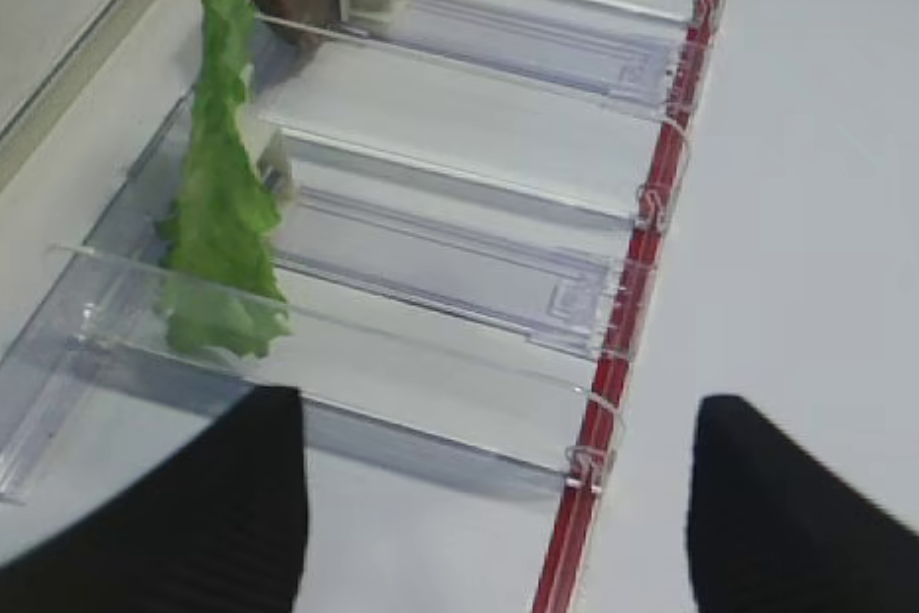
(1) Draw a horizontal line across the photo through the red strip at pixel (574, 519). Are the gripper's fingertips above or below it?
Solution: The gripper's fingertips appear above the red strip at pixel (574, 519) in the photo.
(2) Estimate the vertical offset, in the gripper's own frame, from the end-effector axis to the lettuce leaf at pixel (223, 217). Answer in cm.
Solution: Go 2.4 cm down.
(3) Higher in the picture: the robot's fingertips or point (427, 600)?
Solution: The robot's fingertips are higher in the picture.
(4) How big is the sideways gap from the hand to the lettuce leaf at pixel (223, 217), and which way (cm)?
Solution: Estimate: 7.9 cm to the left.
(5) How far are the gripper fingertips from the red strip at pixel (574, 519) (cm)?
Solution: approx 17.8 cm
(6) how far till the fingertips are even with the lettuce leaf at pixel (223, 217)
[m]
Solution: 0.148 m from the fingertips.
